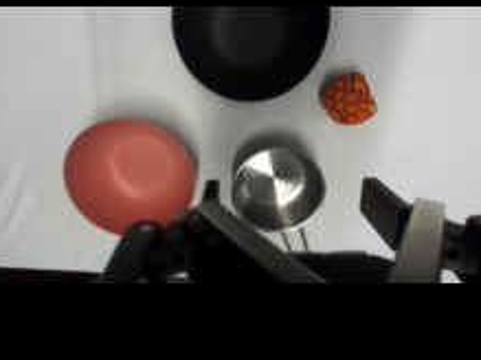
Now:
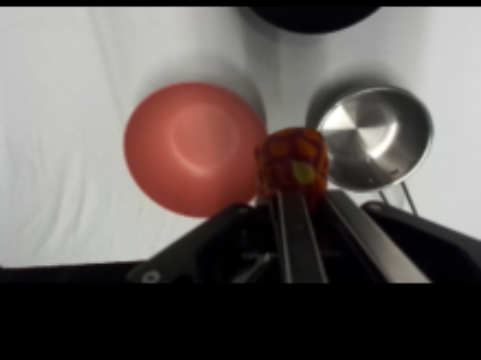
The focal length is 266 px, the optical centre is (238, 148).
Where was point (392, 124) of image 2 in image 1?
[301, 180]
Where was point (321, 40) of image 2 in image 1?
[251, 104]
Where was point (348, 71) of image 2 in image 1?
[270, 132]
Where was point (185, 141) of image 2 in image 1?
[126, 165]
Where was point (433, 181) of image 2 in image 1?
[331, 230]
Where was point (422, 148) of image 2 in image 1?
[316, 204]
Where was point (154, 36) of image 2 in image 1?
[113, 73]
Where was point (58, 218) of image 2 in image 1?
out of view
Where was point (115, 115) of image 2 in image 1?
[64, 132]
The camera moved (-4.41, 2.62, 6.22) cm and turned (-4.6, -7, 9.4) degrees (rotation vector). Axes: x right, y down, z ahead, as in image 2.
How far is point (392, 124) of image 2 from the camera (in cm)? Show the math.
In image 1: (301, 180)
Lens distortion: small
Corrected for the turn = (301, 180) rotated by (4.6, 7, -9.4) degrees = (339, 146)
Parallax in x = 339 - 392 = -53 px
Pixels from centre = 339 - 238 = 101 px
Depth = (focal length * move right - pixels from centre * move ahead) / parallax = (266 * (-4.41) - 101 * 6.22) / (-53) = (-1173.06 - 628.22) / (-53) = -1801.28 / (-53) = 34.0 cm
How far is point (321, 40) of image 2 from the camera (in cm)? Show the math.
In image 1: (251, 104)
Lens distortion: small
Corrected for the turn = (251, 104) rotated by (4.6, 7, -9.4) degrees = (275, 77)
Parallax in x = 275 - 321 = -46 px
Pixels from centre = 275 - 238 = 37 px
Depth = (focal length * move right - pixels from centre * move ahead) / parallax = (266 * (-4.41) - 37 * 6.22) / (-46) = (-1173.06 - 230.14) / (-46) = -1403.2 / (-46) = 30.5 cm
